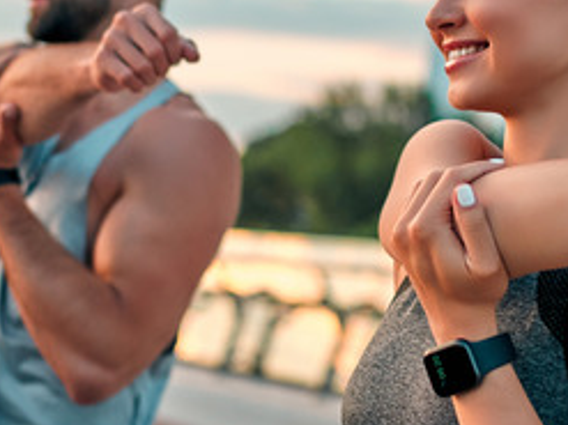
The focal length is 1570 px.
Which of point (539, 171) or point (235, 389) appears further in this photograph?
point (235, 389)

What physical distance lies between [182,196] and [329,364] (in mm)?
10349

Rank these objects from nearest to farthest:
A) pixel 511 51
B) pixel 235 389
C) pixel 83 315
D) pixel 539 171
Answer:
pixel 539 171
pixel 511 51
pixel 83 315
pixel 235 389

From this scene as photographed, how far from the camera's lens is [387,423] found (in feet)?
5.44

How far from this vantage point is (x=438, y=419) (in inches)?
62.8

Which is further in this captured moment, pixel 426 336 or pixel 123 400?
pixel 123 400

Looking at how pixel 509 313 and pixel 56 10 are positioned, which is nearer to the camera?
pixel 509 313

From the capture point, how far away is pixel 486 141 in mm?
1876

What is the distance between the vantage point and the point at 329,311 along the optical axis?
42.8 ft

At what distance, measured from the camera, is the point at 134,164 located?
8.33 feet

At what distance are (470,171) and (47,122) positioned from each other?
1.12m

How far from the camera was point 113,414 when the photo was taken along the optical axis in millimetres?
2472

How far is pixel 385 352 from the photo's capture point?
1.70 m

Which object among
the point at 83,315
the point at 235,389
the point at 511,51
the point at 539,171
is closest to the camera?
the point at 539,171

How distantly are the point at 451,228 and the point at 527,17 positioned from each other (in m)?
0.33

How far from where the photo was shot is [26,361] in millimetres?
2466

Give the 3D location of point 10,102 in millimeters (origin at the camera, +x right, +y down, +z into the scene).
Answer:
(-421, -170, 2440)

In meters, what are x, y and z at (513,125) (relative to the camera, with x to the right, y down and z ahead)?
(0.25, -0.10, 1.72)

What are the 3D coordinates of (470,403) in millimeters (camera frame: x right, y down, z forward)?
(172, 176, 1435)

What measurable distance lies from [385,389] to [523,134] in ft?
1.05

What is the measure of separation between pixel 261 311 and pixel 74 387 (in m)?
11.8

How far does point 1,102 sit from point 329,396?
33.7 ft

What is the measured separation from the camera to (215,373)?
14.3 meters
